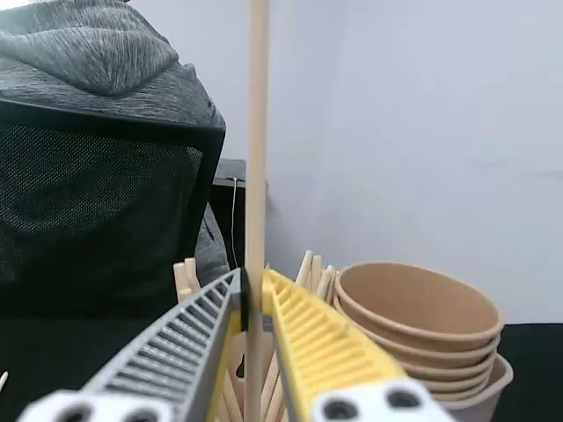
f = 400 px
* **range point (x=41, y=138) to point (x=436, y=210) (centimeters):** 85
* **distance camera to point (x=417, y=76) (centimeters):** 106
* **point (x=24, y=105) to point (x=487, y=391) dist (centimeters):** 63
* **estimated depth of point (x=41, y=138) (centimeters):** 59
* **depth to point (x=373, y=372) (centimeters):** 8
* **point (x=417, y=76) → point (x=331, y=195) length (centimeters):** 49
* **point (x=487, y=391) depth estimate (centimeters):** 18
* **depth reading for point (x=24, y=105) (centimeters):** 56
